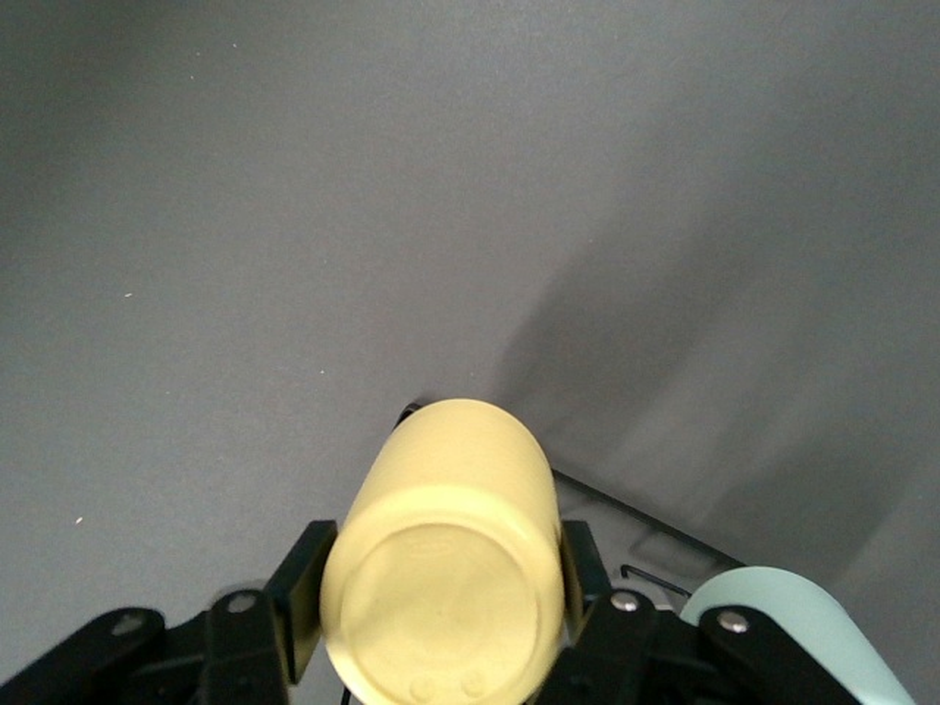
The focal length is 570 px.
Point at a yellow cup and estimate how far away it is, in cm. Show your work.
Position in the image: (442, 595)
Edge pixels: (331, 552), (558, 552)
Span in the image = 558 − 331 = 227 px
True span ≈ 5.4 cm
Depth = focal length × true span ÷ span in the image = 570 × 5.4 ÷ 227 = 13.6 cm
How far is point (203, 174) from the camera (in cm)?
29.5
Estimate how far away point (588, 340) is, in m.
0.302
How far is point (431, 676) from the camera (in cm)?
13.0
